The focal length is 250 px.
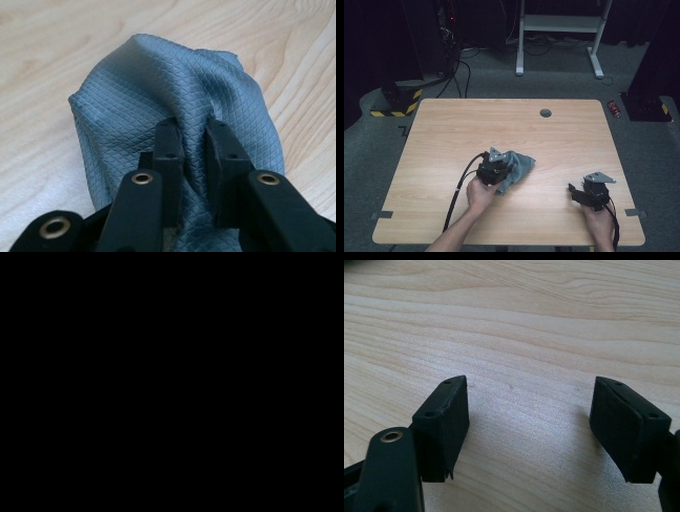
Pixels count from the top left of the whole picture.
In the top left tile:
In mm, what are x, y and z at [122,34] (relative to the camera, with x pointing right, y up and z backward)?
(-39, 78, -215)

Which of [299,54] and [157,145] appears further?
[299,54]

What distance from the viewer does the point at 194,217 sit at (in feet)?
0.299

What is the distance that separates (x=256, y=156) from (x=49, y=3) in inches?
8.80

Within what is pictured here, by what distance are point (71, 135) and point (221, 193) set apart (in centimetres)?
11.5

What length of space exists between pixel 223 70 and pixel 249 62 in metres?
0.102

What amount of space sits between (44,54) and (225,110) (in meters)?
0.151

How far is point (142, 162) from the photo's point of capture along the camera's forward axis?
0.088 m

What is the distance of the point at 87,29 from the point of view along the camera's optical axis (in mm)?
214

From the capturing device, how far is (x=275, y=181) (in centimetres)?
7.1

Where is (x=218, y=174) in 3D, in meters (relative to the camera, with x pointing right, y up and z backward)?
(0.016, -0.015, -0.079)

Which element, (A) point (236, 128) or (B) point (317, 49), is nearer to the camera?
(A) point (236, 128)

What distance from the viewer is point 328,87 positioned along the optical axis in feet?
0.673

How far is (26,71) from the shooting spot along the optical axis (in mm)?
184

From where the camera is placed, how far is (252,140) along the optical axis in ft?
0.408

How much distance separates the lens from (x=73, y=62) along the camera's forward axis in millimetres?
194

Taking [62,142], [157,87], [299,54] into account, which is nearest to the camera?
[157,87]

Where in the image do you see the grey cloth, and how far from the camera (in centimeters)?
(163, 90), 10.9 centimeters
